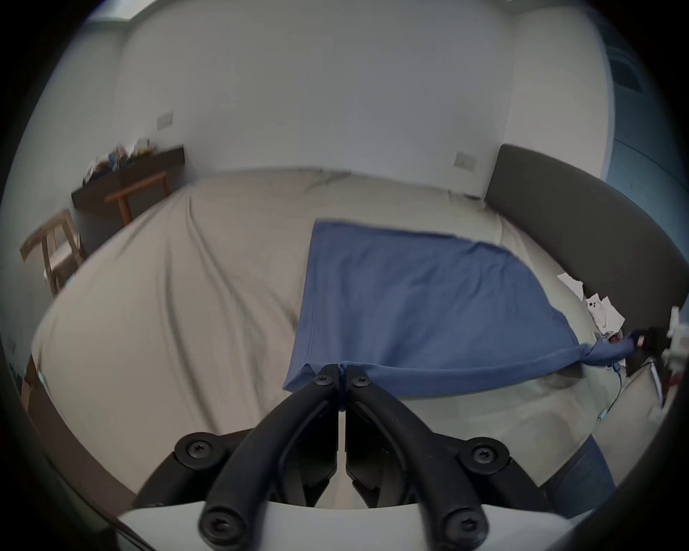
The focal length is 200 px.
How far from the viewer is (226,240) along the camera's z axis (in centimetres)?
45.5

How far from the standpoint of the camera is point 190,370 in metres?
0.207

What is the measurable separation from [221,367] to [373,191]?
914 millimetres

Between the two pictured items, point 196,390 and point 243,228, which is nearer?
point 196,390

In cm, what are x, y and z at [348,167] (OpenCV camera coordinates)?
(2.5, -70.0, 118.9)

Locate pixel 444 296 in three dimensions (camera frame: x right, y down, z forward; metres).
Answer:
(0.203, 0.040, 0.382)

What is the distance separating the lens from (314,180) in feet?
3.152

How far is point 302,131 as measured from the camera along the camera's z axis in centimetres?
102.9

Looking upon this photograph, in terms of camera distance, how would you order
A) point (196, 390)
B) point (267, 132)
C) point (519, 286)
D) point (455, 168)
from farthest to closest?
1. point (455, 168)
2. point (267, 132)
3. point (519, 286)
4. point (196, 390)

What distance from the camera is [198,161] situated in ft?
3.489

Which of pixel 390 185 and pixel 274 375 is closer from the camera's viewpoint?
pixel 274 375

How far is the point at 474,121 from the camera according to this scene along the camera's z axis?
0.925m

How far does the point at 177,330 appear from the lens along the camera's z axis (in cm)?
24.7

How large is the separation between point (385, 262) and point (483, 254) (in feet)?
1.149

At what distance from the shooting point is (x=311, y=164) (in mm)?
1169

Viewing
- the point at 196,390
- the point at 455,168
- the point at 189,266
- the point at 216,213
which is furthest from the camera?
the point at 455,168

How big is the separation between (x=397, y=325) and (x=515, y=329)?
27.4 centimetres

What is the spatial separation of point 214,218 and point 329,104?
971mm

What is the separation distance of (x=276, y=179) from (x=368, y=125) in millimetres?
647

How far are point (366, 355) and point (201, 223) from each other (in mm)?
603

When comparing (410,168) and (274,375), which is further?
(410,168)

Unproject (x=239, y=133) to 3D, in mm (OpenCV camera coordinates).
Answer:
(-675, -922, 992)

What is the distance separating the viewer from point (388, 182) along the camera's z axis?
1126 mm
